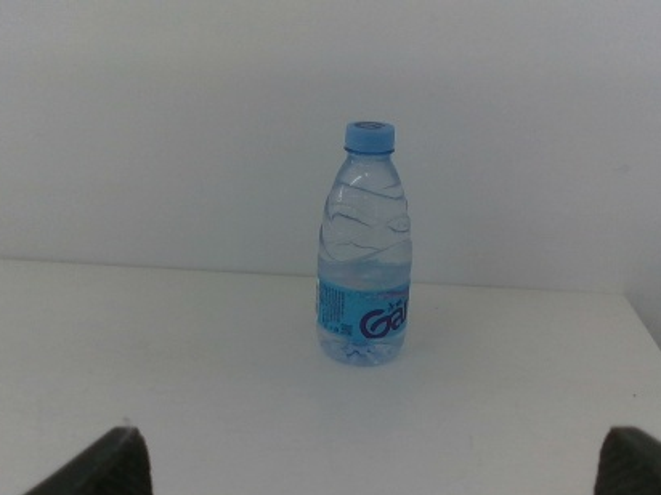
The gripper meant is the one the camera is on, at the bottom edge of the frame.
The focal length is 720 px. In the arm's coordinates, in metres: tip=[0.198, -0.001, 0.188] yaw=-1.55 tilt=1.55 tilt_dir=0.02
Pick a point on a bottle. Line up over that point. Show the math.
Bottle: at (364, 247)
Spot straight below the gripper: below the picture
Error right in the picture ~ 0.016 m
Error up in the picture ~ 0.362 m
Picture right, in the arm's axes = (cos(yaw), sin(yaw)) = (cos(-1.55), sin(-1.55)) = (0.021, -1.000)
Picture up, in the arm's axes = (-sin(yaw), cos(yaw)) = (1.000, 0.021)
Move = error right * picture right + error up * picture up = 0.016 * (0.021, -1.000) + 0.362 * (1.000, 0.021) = (0.362, -0.008) m
Target = tip + move = (0.198, -0.001) + (0.362, -0.008) = (0.560, -0.009) m
Length of the move = sqrt(0.362**2 + (-0.008)**2) = 0.362 m
Lined up before the move (within 0.02 m)? 0.362 >= 0.02, so no
